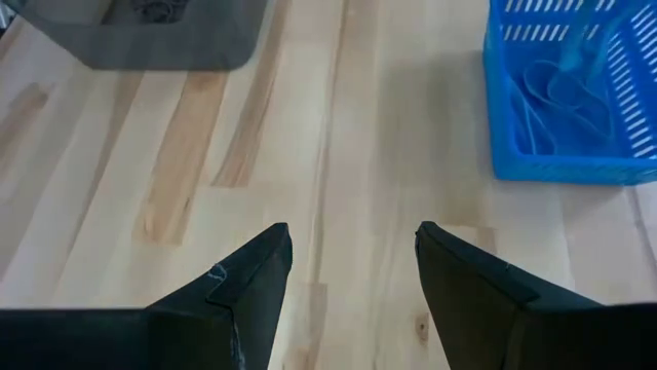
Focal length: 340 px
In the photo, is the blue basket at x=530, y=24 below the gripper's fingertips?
No.
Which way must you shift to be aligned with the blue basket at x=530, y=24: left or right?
Right!
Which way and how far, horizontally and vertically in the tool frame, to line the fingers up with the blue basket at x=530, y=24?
14.8 cm right / 8.1 cm up.
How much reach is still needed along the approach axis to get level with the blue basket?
18.9 cm forward.
